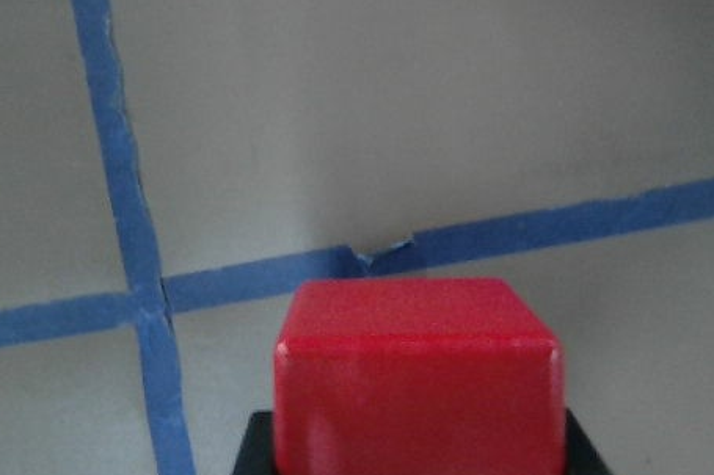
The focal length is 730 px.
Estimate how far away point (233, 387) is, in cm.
19.0
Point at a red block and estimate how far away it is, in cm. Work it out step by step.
Position in the image: (419, 397)
Edges: (275, 420), (562, 420)
Apparent size = 562 - 275 = 287 px
Actual size ~ 5.1 cm
Depth = focal length * actual size / apparent size = 730 * 5.1 / 287 = 13.0 cm
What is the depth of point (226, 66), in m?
0.185
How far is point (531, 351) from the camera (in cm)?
12.8
